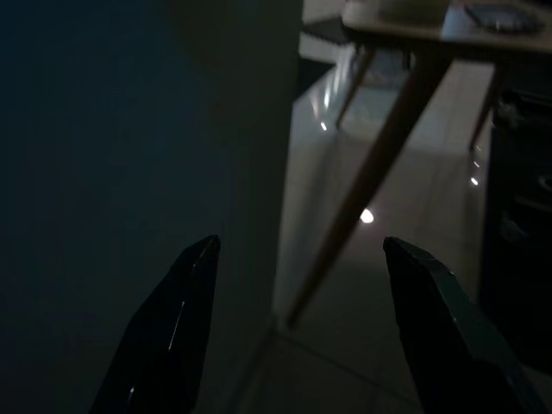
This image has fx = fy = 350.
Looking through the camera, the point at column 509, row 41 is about 393 mm away.
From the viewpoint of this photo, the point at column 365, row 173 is 567 mm away.
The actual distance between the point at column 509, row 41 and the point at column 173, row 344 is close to 489 mm.
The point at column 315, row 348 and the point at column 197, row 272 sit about 824 mm from each other.
